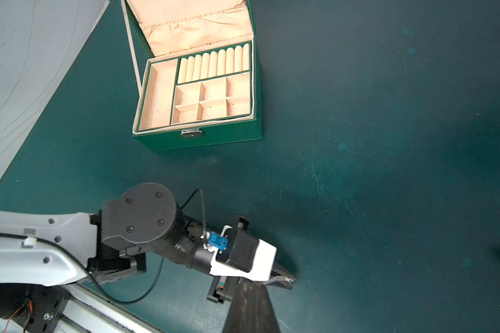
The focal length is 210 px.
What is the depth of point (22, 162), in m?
0.504
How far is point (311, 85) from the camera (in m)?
0.408
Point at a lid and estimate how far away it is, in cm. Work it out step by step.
Pixel: (179, 24)
Opposite edges: (140, 28), (252, 28)
Apparent size = 252 - 140 = 112 px
Real size ≈ 21.9 cm
Distance from the camera = focal length * real size / apparent size = 210 * 21.9 / 112 = 41.1 cm
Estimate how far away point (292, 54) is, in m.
0.445
